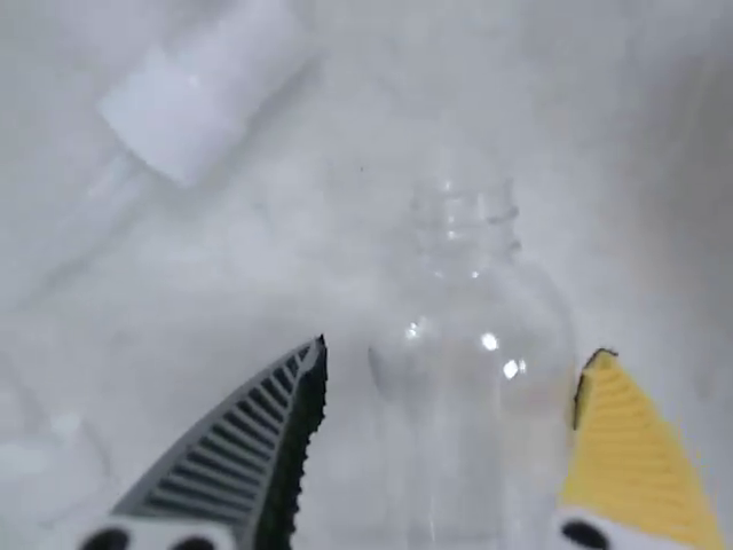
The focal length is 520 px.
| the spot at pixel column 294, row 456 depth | 10.0 cm |
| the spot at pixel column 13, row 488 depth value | 16.5 cm |
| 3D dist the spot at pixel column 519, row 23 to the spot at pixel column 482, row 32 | 0.8 cm |
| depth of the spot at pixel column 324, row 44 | 11.4 cm |
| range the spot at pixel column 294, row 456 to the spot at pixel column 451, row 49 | 9.1 cm |
